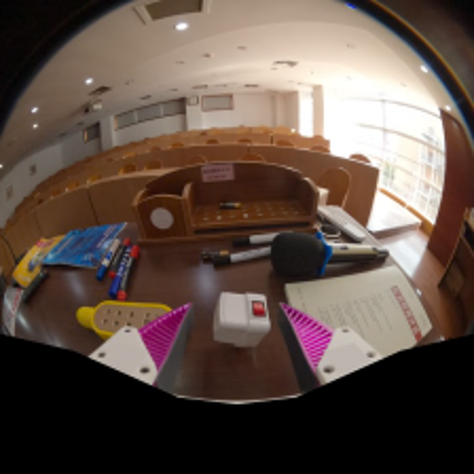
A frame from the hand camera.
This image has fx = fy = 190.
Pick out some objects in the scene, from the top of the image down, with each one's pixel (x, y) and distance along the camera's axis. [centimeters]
1. wooden chair: [254, 157]; 219.8 cm
2. wooden chair: [153, 163]; 254.2 cm
3. wooden chair: [130, 168]; 268.3 cm
4. wooden chair: [337, 180]; 157.6 cm
5. wooden desk organizer: [212, 199]; 45.8 cm
6. red marker: [125, 244]; 37.2 cm
7. blue marker: [113, 248]; 35.9 cm
8. black microphone: [295, 254]; 27.8 cm
9. red marker: [134, 254]; 34.1 cm
10. blue marker: [115, 286]; 26.2 cm

